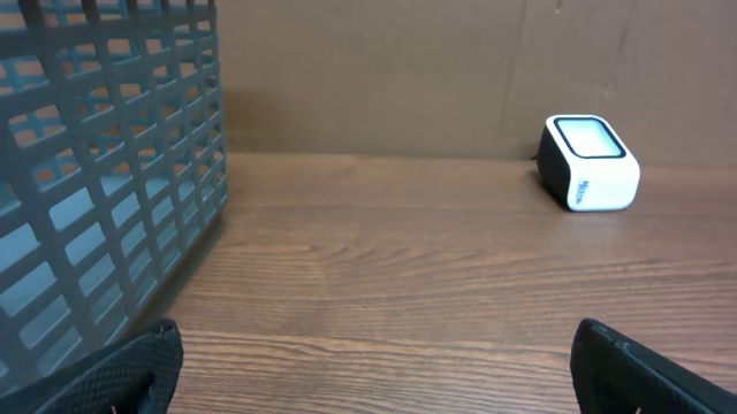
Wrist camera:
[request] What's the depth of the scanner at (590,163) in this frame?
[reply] about 44.9 cm
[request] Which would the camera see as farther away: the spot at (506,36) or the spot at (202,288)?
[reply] the spot at (506,36)
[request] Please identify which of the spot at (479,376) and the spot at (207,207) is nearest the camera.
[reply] the spot at (479,376)
